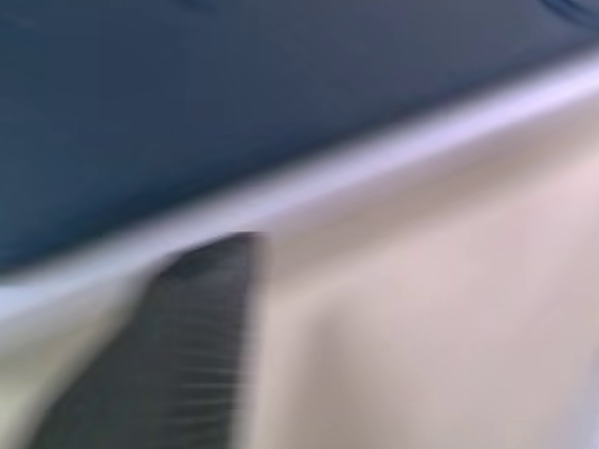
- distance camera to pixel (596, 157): 15 cm.
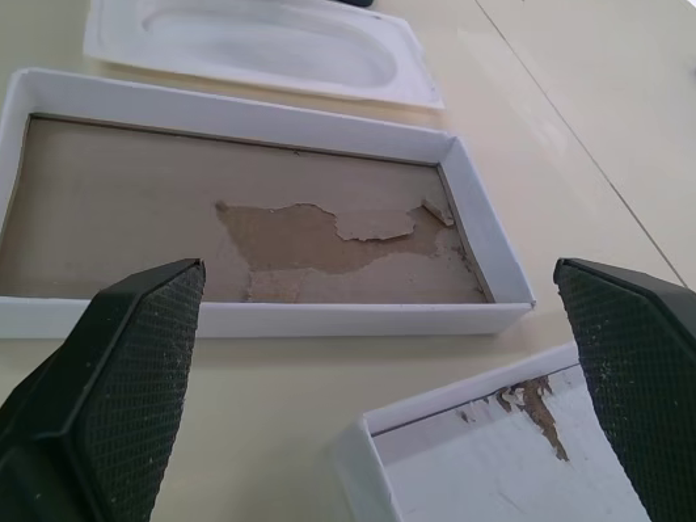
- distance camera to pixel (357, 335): 20 cm.
